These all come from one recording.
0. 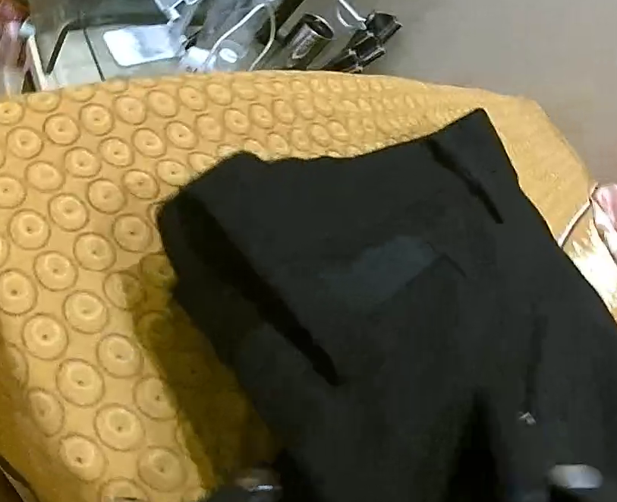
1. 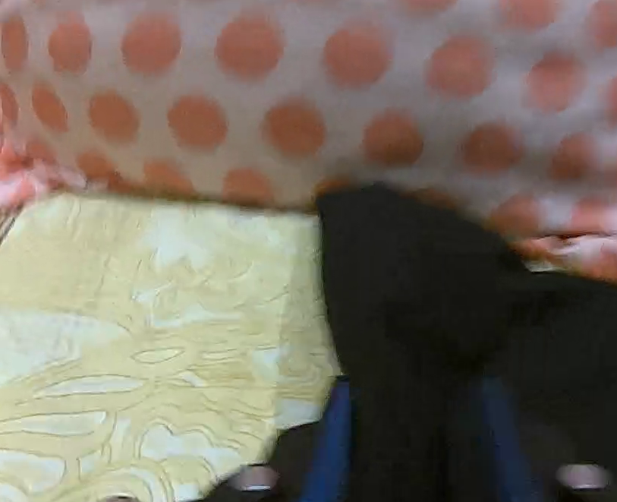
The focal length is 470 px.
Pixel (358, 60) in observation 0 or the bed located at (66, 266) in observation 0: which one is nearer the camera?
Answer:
The bed located at (66, 266) in observation 0.
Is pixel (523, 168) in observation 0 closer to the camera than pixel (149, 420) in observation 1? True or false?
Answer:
False.
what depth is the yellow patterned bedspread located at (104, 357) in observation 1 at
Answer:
171 millimeters.
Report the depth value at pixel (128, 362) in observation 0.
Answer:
99 millimeters.
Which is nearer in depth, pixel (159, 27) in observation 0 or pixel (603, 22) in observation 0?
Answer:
Pixel (603, 22) in observation 0.
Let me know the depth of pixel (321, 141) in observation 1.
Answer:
199 millimeters.
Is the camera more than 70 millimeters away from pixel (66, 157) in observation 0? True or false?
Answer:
True.
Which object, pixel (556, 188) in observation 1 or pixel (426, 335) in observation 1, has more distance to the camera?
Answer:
Pixel (556, 188) in observation 1.
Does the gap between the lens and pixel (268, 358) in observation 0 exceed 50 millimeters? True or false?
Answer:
True.
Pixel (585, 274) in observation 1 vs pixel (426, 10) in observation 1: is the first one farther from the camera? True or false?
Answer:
True.
